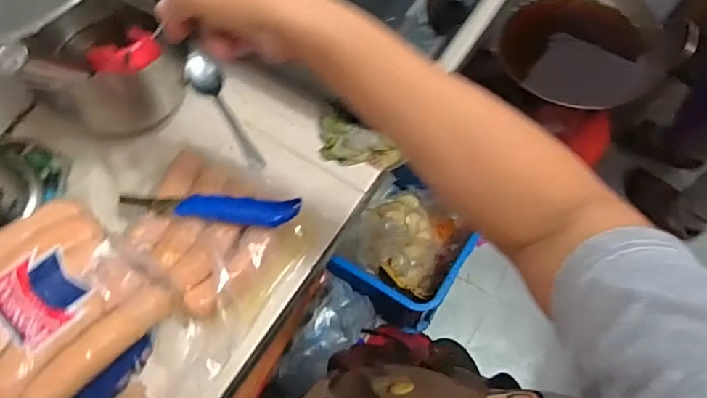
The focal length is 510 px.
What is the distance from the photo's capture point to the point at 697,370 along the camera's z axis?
200mm

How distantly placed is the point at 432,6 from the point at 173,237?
14.31 inches

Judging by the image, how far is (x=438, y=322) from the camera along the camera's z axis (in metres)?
1.345

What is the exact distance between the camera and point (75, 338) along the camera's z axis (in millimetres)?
432

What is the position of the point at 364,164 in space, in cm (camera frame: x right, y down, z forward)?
(1.2, -3.9, 57.5)

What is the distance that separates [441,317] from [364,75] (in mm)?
1125

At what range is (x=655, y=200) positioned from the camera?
55.26 inches

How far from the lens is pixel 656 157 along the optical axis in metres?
1.560

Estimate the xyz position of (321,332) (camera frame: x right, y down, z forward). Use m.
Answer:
(-0.061, 0.253, 0.975)

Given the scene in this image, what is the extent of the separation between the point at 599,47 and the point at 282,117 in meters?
0.893

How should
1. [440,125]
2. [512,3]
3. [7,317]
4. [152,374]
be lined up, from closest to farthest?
[440,125] → [7,317] → [152,374] → [512,3]

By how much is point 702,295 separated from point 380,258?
1016 millimetres

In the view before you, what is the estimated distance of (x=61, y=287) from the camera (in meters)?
0.459

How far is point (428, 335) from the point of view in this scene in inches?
53.01

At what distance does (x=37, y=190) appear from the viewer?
55.4cm

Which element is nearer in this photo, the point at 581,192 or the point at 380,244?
the point at 581,192

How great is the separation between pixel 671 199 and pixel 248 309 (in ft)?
4.244

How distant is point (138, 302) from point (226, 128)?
229mm

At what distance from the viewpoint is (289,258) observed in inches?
20.46

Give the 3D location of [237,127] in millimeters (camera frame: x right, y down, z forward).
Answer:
(-136, -84, 602)

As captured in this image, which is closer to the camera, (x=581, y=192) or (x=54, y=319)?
(x=581, y=192)

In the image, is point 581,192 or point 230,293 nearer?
point 581,192

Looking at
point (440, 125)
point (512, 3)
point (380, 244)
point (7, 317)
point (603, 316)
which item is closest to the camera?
point (603, 316)
